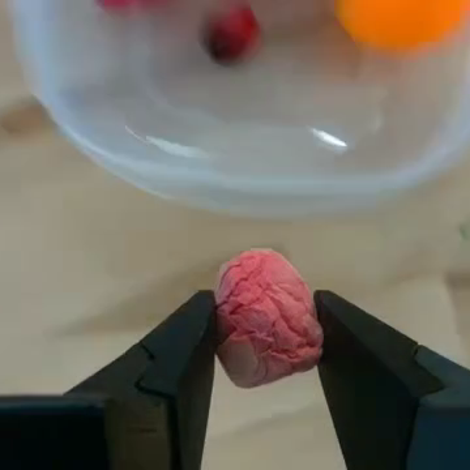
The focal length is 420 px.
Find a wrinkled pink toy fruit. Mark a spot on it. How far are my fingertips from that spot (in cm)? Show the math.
Where the fingertips would meet: at (272, 312), depth ≈ 11.0 cm
Wrinkled pink toy fruit: at (266, 294), depth ≈ 9.3 cm
Forward = object depth - fingertip depth = 9.3 - 11.0 = -1.7 cm
Right of the fingertips ≈ -0.3 cm
Down from the fingertips ≈ -0.7 cm
Distance = √(forward² + right² + down²) = √((-1.7)² + (-0.3)² + (-0.7)²) = 1.9 cm
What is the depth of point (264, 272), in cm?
9.7
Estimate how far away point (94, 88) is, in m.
0.183
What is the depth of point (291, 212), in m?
0.191
